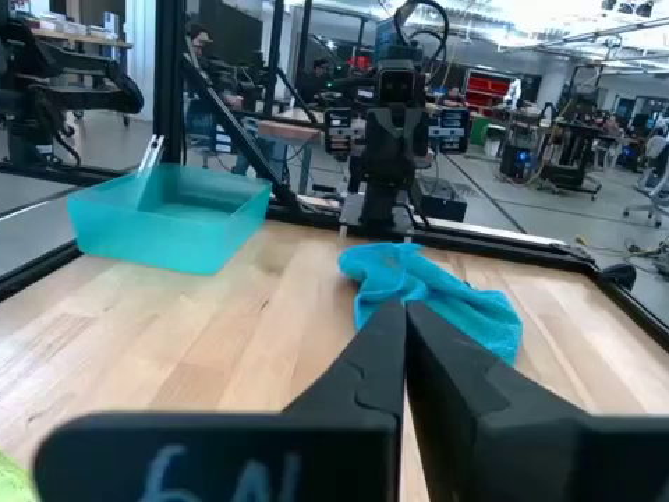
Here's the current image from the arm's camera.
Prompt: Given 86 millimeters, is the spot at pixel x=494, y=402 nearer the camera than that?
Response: yes

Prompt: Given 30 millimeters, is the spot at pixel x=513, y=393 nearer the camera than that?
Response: no

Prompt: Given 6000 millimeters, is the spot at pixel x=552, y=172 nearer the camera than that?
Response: yes

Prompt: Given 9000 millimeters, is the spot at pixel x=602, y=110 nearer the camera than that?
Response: yes

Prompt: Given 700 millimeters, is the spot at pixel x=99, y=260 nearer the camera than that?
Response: yes

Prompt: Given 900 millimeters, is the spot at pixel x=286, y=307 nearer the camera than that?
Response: yes

